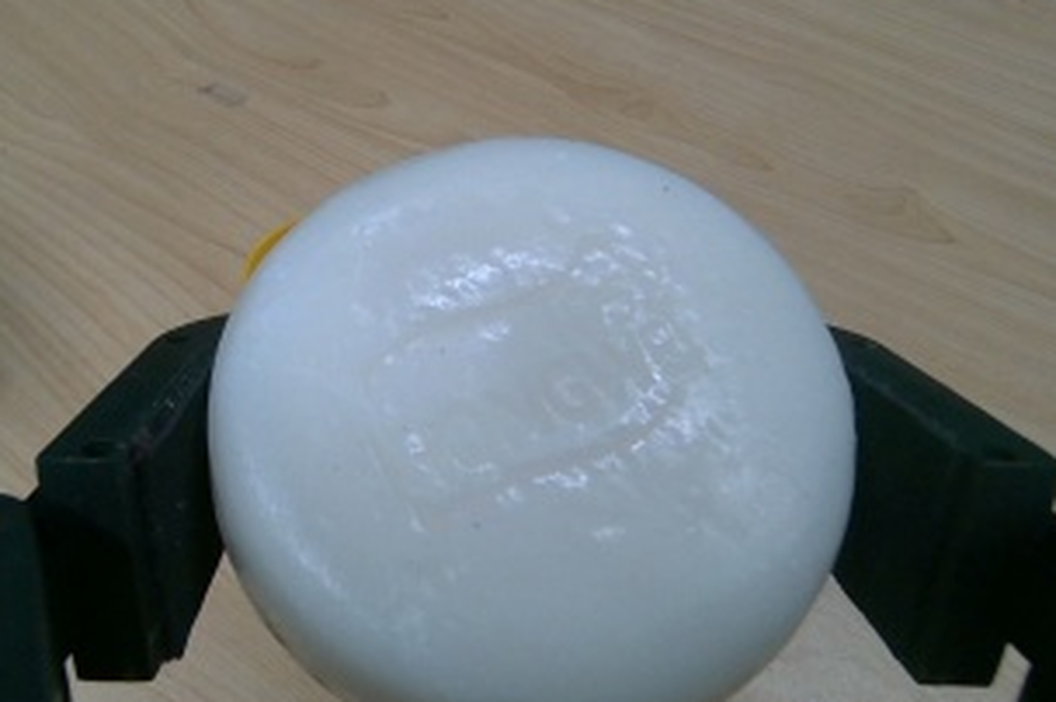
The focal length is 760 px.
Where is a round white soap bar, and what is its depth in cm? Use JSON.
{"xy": [533, 411], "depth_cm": 7.0}
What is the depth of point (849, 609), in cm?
19.8
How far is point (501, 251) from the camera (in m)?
0.077
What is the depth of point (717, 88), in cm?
31.7
